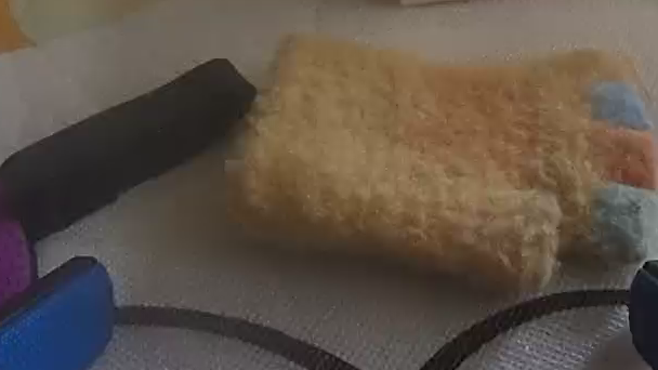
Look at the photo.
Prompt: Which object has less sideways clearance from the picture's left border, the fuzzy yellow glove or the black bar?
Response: The black bar

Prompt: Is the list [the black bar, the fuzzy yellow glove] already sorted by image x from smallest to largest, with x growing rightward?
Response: Yes

